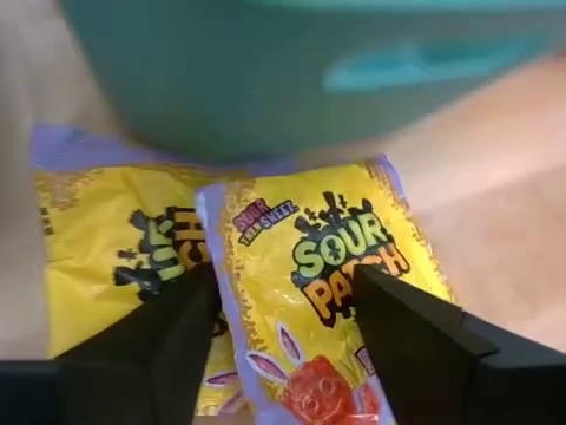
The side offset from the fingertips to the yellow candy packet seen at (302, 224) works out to 0.3 cm to the right.
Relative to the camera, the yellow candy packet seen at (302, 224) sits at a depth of 8.9 cm.
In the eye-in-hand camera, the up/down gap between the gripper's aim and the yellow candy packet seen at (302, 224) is 2.3 cm up.
